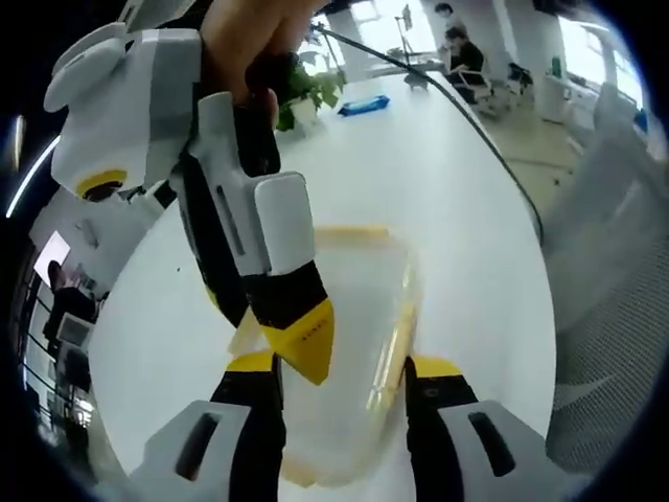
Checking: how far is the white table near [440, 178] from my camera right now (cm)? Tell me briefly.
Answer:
About 30.0 cm from the camera.
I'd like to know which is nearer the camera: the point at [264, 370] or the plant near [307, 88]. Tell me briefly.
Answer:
The closer one is the point at [264, 370].
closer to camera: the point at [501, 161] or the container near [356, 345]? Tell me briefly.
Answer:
Pretty sure it's the container near [356, 345].
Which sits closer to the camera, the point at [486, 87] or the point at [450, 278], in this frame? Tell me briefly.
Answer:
The point at [450, 278] is nearer the lens.
